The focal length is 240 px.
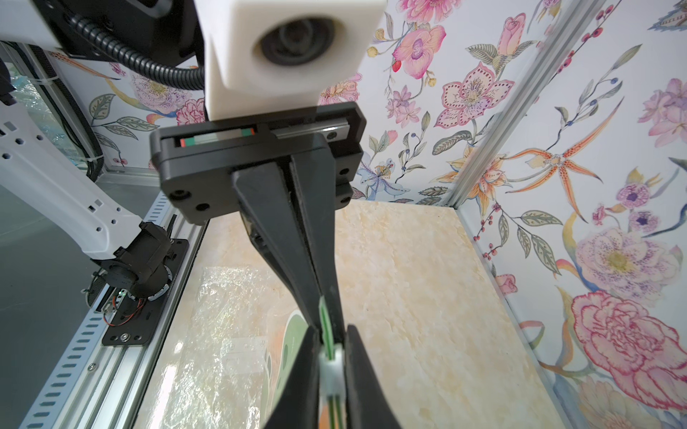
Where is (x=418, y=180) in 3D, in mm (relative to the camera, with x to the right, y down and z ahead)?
(252, -73, 731)

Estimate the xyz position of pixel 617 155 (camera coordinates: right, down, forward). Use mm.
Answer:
(474, -78, 403)

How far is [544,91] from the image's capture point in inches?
20.79

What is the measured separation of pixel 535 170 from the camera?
0.543m

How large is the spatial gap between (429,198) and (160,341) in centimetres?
75.2

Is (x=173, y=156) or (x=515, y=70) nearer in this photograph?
(x=173, y=156)

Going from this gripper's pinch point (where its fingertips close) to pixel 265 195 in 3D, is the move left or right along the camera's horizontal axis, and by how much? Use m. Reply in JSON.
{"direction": "left", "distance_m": 0.029}

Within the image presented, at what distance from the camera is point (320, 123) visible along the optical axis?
125 mm

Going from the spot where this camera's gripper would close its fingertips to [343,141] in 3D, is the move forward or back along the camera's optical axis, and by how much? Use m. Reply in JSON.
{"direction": "forward", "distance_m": 0.039}

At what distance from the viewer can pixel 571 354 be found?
45.6 centimetres

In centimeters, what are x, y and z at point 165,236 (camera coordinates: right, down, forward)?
(-28.4, 4.8, 40.1)

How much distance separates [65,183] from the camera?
0.957 feet

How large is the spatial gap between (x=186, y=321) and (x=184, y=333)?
2.0 centimetres

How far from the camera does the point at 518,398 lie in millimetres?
443

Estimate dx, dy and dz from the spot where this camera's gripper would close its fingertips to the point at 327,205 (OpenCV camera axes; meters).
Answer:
(-0.004, -0.051, 0.011)

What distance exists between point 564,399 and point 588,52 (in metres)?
0.620

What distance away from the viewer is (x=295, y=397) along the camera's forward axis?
62 millimetres

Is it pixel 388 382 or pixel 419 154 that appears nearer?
pixel 388 382

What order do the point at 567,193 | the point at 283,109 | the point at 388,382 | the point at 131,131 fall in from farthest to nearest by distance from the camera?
the point at 131,131 > the point at 567,193 > the point at 388,382 > the point at 283,109

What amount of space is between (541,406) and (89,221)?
2.573ft

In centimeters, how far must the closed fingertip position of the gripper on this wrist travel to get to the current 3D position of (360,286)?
46.5

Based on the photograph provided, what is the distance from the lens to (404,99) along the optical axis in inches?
22.46

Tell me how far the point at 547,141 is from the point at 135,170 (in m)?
1.027

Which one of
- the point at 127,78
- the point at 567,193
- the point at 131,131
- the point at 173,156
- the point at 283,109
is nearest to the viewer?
the point at 173,156

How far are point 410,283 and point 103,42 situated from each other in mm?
589

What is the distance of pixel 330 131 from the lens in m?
0.125

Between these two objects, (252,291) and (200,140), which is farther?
(252,291)
